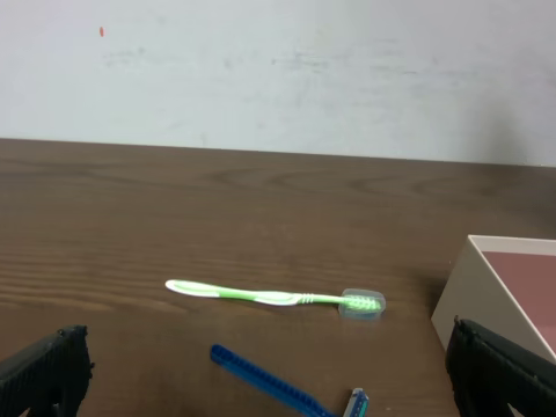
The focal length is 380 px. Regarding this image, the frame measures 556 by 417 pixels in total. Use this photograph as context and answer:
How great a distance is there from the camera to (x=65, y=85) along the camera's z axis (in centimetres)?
54.1

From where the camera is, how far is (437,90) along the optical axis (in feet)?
1.917

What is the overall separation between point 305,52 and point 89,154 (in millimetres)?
355

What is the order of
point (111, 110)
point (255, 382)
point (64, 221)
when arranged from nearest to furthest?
point (255, 382)
point (64, 221)
point (111, 110)

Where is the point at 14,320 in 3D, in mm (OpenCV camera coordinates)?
(-214, 91, 292)

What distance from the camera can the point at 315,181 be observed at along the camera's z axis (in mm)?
544

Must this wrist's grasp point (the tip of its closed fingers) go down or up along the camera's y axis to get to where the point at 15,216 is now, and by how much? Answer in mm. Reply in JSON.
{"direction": "up", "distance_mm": 25}

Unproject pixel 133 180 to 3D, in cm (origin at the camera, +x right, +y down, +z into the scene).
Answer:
(-19.6, -3.8, 50.1)

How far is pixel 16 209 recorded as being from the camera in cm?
42.2

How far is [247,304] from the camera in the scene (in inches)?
13.05

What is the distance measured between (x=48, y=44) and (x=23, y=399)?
58.6cm

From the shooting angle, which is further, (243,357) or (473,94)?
(473,94)

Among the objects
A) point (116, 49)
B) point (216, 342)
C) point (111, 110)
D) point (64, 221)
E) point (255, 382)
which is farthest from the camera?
point (111, 110)

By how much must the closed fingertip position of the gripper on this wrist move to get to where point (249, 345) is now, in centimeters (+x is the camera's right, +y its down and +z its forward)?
(-1.7, 7.4, 20.0)

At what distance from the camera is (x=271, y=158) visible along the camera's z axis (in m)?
0.601

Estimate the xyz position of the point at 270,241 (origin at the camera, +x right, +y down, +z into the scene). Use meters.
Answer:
(-0.009, 0.036, 0.415)

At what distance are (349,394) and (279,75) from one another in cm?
44.0

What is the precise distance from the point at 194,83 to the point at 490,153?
0.499 meters

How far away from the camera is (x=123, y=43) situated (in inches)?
20.39

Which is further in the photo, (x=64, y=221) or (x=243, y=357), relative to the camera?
(x=64, y=221)

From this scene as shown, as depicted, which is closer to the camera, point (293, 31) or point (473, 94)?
point (293, 31)

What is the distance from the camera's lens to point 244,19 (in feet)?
1.684

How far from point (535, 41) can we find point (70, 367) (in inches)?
27.16

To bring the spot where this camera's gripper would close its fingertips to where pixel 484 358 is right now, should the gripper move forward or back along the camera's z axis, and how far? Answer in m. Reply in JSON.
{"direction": "back", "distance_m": 0.020}

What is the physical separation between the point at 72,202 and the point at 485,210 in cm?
53.4

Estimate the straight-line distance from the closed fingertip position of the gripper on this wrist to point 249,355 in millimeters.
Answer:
208

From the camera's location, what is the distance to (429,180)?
579mm
